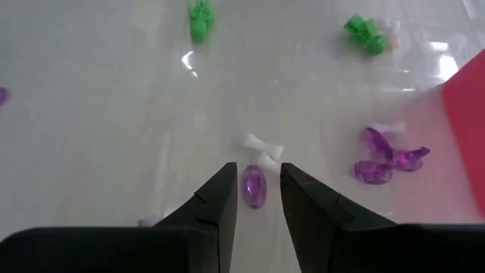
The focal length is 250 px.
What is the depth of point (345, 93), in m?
0.173
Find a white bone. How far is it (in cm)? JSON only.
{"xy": [251, 143], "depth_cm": 15.0}
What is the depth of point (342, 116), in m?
0.166
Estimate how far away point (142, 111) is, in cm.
15.1
